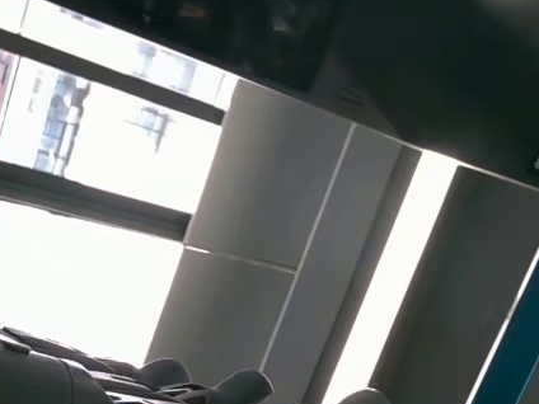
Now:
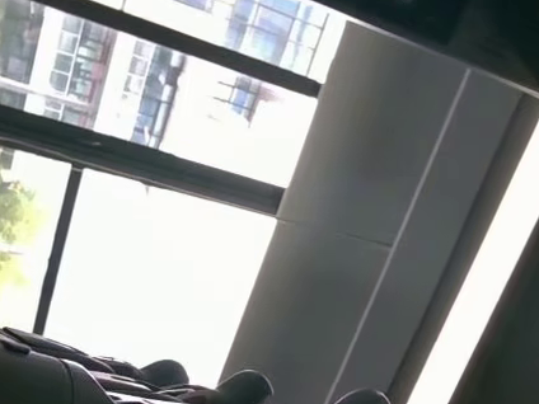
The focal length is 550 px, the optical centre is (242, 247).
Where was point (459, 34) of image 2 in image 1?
[318, 84]
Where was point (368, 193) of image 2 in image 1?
[273, 217]
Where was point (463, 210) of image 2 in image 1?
[363, 232]
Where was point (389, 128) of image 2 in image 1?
[291, 155]
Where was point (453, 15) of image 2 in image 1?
[313, 68]
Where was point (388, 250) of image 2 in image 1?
[294, 273]
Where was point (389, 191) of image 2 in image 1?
[293, 215]
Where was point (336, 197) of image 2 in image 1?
[242, 222]
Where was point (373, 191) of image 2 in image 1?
[278, 215]
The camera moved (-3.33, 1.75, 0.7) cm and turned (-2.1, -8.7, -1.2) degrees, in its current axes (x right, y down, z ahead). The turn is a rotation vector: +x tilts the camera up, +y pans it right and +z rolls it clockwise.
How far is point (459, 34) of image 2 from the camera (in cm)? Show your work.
In image 1: (318, 84)
Lens distortion: small
Without the rotation = (318, 84) rotated by (2.1, 8.7, 1.2) degrees = (411, 58)
Parallax in x = 411 - 459 = -48 px
Pixels from centre = 411 - 242 = 169 px
Depth = (focal length × move right - pixels from centre × move ahead) / parallax = (550 × (-3.33) - 169 × 0.7) / (-48) = (-1831.5 - 118.3) / (-48) = -1949.8 / (-48) = 40.6 cm
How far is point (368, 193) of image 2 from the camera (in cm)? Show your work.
In image 1: (273, 217)
Lens distortion: small
Without the rotation = (273, 217) rotated by (2.1, 8.7, 1.2) degrees = (359, 197)
Parallax in x = 359 - 368 = -9 px, too small to triangulate
Estimated depth ≈ 218.7 cm
